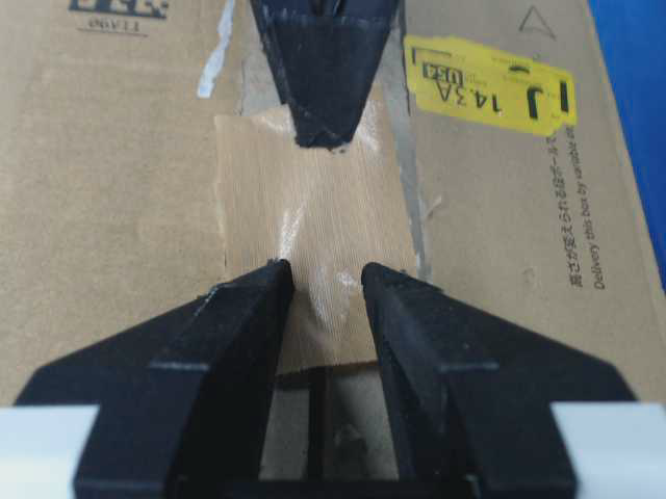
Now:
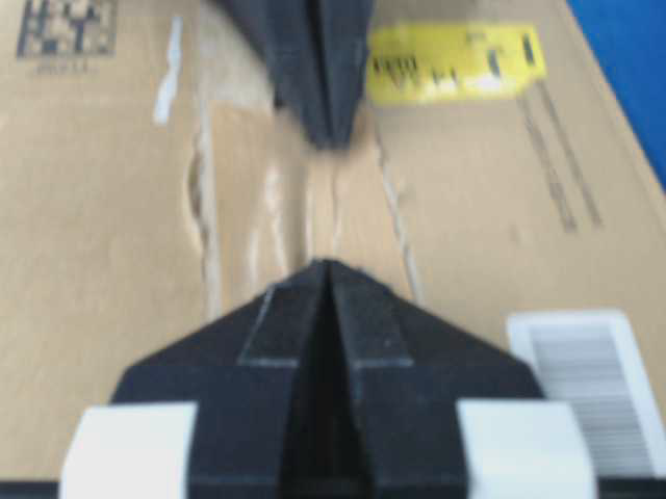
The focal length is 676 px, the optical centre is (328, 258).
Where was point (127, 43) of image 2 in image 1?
[180, 10]
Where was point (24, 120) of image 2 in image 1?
[70, 73]
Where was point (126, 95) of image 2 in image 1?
[173, 63]
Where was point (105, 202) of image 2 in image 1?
[142, 168]
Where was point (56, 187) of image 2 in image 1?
[95, 146]
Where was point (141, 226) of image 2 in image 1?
[174, 197]
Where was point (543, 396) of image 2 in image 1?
on the gripper
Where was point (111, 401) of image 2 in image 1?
on the gripper
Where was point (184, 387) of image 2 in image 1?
on the gripper
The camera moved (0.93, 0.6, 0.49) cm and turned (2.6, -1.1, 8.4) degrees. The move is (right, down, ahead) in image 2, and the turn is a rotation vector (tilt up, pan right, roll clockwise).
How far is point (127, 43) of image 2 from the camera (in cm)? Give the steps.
In image 1: (180, 10)
Lens distortion: small
Corrected for the turn = (180, 10) rotated by (-2.6, 1.1, -8.4) degrees = (164, 68)
Parallax in x = 164 - 127 = 37 px
Pixels from centre = 164 - 328 = -164 px
Depth = (focal length · move right - pixels from centre · move ahead) / parallax = (676 · 0.93 - (-164) · 0.49) / 37 = (628.68 - (-80.36)) / 37 = 709.04 / 37 = 19.2 cm
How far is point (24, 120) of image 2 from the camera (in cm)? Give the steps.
In image 1: (70, 73)
Lens distortion: small
Corrected for the turn = (70, 73) rotated by (-2.6, 1.1, -8.4) degrees = (66, 145)
Parallax in x = 66 - 24 = 42 px
Pixels from centre = 66 - 328 = -262 px
Depth = (focal length · move right - pixels from centre · move ahead) / parallax = (676 · 0.93 - (-262) · 0.49) / 42 = (628.68 - (-128.38)) / 42 = 757.06 / 42 = 18.0 cm
